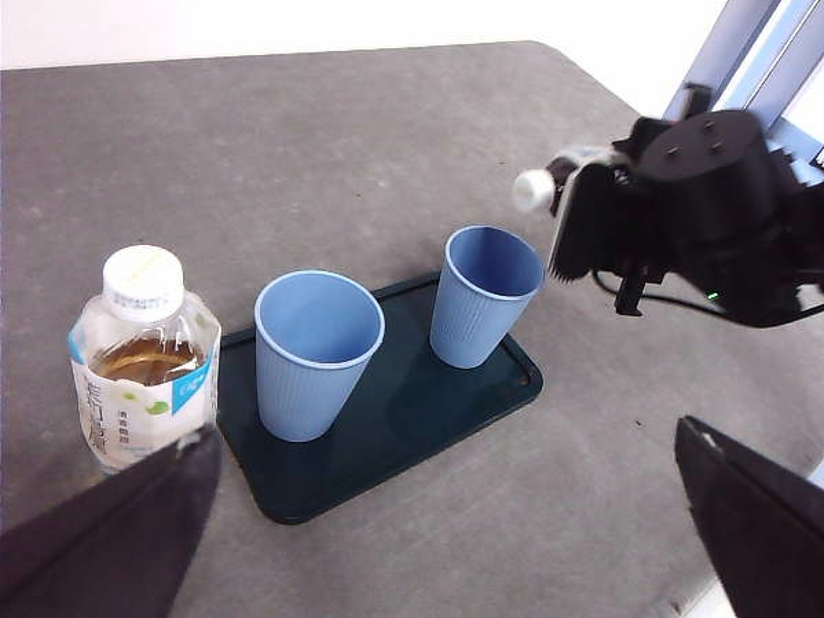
[request] one word, left or right: which side of the tray at <414, 405> is the bottle on in the picture?
[reply] Left.
[request] Is the tray at <414, 405> supposed to come closer to the camera or go farther from the camera to get to the bottle?
[reply] Closer.
